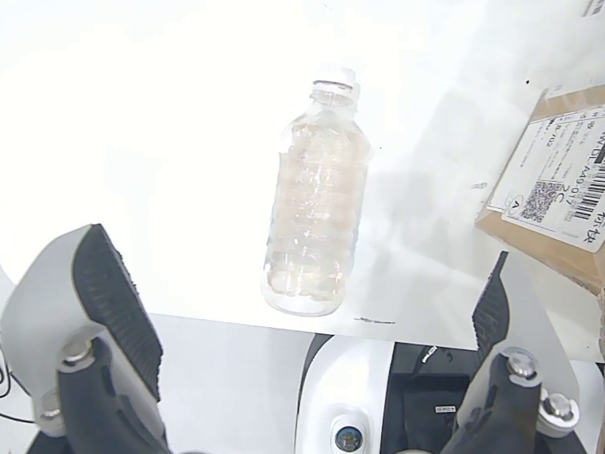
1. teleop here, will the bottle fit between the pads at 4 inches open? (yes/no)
Yes
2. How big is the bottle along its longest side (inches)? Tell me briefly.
close to 7.8 inches
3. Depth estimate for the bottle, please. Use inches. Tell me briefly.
10.6 inches or so.
